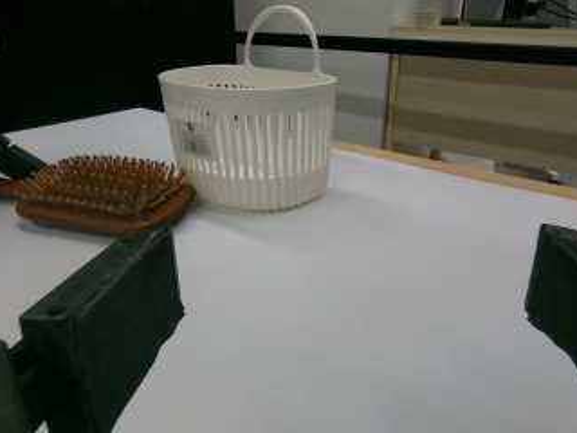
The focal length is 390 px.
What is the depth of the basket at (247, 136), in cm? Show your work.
Physical size ≈ 14.0 cm
Edges: (169, 132), (335, 95)
Size in pixels = √((335 − 169)² + (132 − 95)²) = 170 px
Depth = focal length × physical size ÷ size in pixels = 390 × 14.0 ÷ 170 = 32.1 cm
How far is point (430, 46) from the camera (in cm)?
106.0
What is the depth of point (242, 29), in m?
1.657
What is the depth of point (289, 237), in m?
0.290
